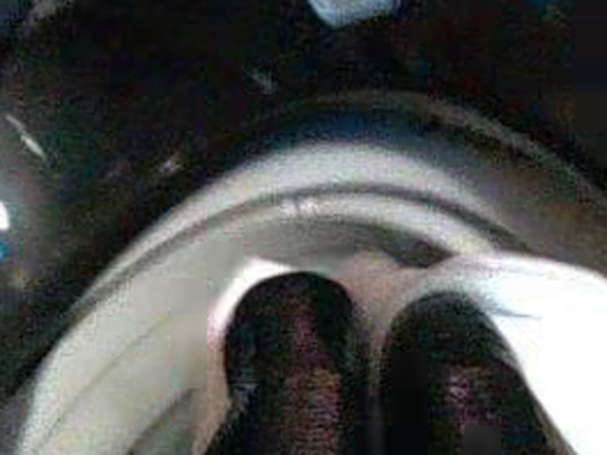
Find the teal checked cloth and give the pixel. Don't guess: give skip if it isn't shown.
skip
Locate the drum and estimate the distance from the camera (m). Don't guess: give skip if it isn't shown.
column 97, row 288, 0.487 m
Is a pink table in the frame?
No.
